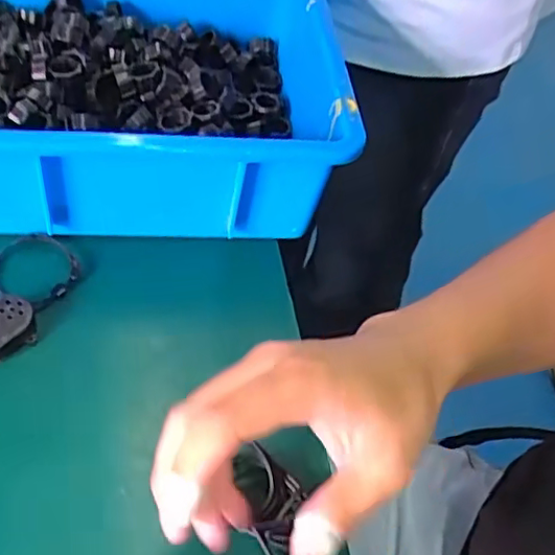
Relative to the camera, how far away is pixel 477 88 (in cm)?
64.7

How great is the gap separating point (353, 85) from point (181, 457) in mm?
500

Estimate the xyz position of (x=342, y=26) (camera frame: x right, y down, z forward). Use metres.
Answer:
(0.051, -0.219, 0.608)

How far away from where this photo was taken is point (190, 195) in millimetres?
426

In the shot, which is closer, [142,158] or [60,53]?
[142,158]

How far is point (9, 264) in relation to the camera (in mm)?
417

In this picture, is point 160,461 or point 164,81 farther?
point 164,81

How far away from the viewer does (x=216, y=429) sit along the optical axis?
0.689ft

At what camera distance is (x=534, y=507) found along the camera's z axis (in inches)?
14.34

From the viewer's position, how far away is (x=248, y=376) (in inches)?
9.32

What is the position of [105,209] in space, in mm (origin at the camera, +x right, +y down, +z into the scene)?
(-123, -47, 428)

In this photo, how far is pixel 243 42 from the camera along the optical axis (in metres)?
0.60

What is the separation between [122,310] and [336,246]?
0.44 m

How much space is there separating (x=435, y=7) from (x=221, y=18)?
0.595 feet

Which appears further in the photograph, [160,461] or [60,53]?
[60,53]

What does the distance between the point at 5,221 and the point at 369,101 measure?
37.4 centimetres

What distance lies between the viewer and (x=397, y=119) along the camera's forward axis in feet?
2.14

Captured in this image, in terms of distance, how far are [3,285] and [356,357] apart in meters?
0.27

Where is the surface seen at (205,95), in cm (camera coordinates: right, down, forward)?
(-6.2, -14.4, 52.0)

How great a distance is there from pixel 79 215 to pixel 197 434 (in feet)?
0.87

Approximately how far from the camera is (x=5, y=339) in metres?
0.36

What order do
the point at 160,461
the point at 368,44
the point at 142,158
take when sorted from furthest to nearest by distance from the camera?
the point at 368,44, the point at 142,158, the point at 160,461

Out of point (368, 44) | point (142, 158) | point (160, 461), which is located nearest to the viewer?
point (160, 461)
